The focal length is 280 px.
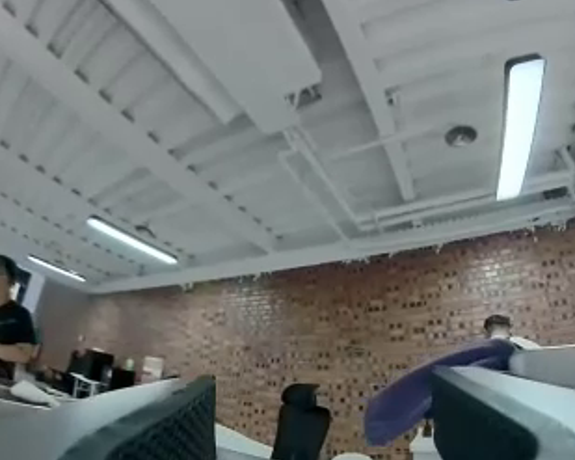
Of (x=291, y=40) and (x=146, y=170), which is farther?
(x=146, y=170)

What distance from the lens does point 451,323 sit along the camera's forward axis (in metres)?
2.152

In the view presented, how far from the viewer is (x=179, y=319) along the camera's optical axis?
13.526 feet

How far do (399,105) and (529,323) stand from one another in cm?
211.6

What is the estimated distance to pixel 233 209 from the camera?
311.0 centimetres

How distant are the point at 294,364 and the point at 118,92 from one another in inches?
114.38

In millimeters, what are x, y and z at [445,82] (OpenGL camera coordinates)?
(1015, 992, -1551)

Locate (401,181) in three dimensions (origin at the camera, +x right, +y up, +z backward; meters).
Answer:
(0.929, 0.408, -2.175)

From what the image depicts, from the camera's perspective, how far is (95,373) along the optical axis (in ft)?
13.674

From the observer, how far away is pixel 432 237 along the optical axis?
255.6 cm

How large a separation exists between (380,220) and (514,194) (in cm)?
120.6

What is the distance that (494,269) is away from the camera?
2.163 metres

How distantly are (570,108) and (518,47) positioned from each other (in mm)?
799

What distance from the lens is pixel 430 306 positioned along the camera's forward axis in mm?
2320

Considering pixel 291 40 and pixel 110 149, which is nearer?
pixel 291 40

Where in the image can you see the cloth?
(419,388)

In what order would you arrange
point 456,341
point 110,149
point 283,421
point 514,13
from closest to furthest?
point 514,13, point 283,421, point 456,341, point 110,149

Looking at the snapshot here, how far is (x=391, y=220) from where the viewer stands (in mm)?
2527
